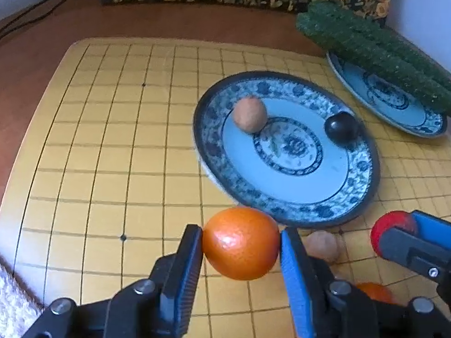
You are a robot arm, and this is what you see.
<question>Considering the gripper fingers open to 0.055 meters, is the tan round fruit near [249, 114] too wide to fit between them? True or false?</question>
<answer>false</answer>
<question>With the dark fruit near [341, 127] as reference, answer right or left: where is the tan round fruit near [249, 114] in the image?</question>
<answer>left</answer>
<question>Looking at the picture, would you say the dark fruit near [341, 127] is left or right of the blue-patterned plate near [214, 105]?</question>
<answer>right</answer>
